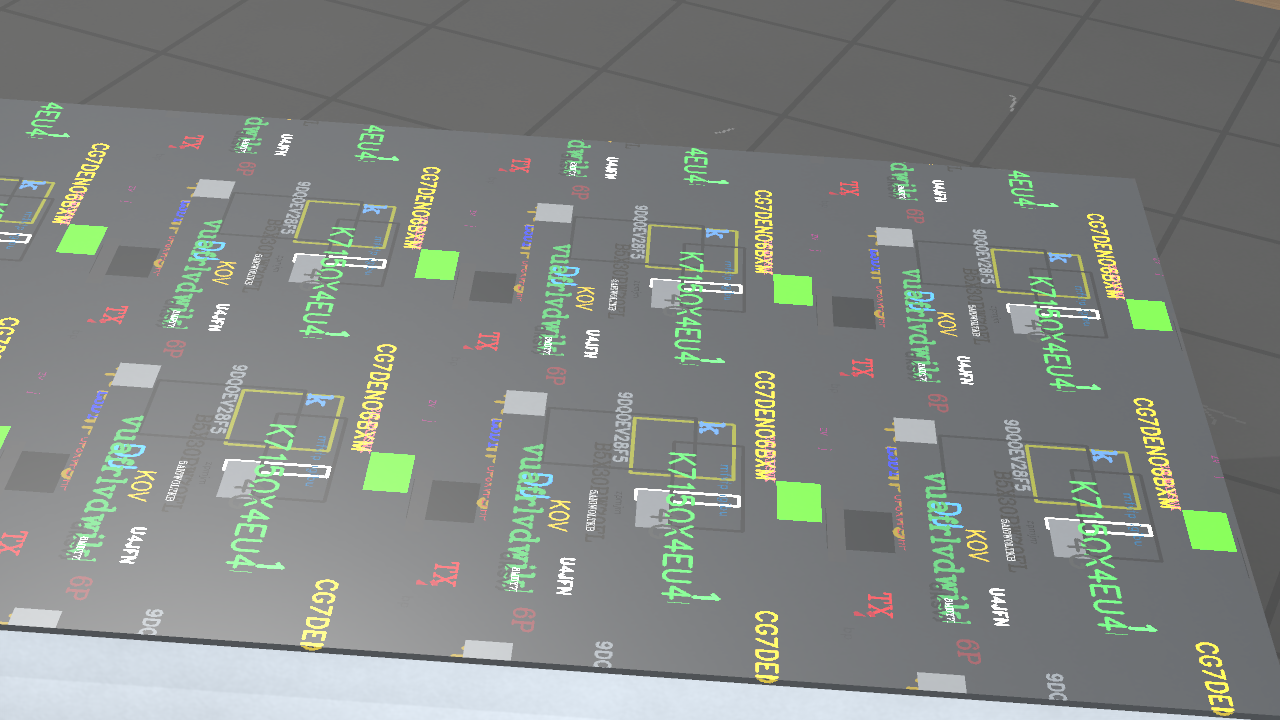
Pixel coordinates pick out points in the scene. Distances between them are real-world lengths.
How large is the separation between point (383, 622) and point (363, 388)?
5.4 centimetres

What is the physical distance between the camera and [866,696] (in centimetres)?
29.0

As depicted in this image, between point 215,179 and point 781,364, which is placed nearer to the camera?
point 781,364

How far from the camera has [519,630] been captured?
0.959 feet

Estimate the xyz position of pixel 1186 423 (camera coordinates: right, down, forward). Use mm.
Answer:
(82, 10, 342)

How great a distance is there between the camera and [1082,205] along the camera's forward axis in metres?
0.398

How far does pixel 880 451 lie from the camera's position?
0.331m

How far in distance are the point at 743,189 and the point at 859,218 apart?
0.021 metres

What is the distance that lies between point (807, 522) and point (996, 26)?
22.5cm

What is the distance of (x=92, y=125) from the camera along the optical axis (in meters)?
0.401

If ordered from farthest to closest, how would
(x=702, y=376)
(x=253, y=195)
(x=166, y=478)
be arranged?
(x=253, y=195), (x=702, y=376), (x=166, y=478)

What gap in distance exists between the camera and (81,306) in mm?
351

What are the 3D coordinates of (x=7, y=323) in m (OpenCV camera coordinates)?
(-0.096, -0.006, 0.346)

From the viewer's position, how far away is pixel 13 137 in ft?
1.300

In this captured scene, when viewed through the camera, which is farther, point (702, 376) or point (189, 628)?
point (702, 376)

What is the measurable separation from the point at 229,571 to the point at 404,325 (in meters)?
0.065

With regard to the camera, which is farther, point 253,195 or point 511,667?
point 253,195

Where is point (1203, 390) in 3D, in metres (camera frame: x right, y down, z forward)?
(0.096, 0.005, 0.388)

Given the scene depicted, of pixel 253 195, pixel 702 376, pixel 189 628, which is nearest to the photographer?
pixel 189 628

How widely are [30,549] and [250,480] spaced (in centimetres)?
3.2

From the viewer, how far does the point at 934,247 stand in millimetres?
382

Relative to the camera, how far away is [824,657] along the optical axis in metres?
0.291

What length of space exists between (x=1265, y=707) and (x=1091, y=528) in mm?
40
